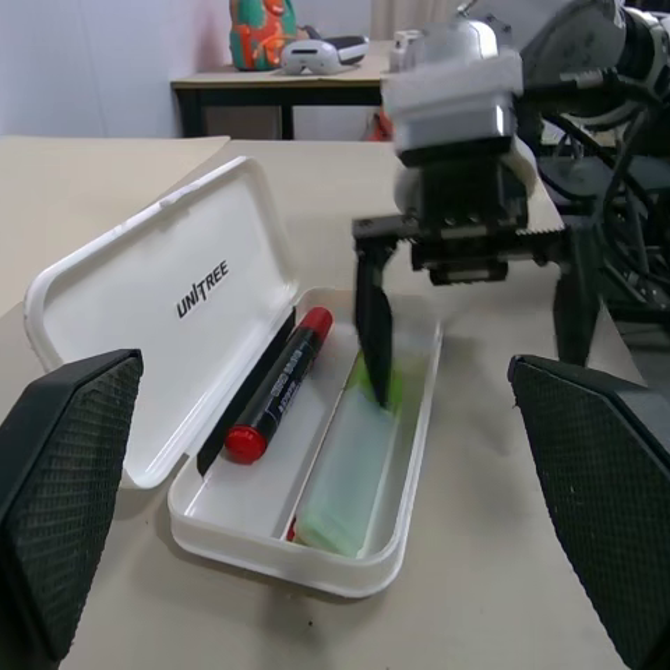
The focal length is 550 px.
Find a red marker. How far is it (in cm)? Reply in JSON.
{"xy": [254, 429], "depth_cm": 21.4}
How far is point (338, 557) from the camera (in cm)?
18.0
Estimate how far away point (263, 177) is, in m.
0.293
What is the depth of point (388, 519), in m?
0.208
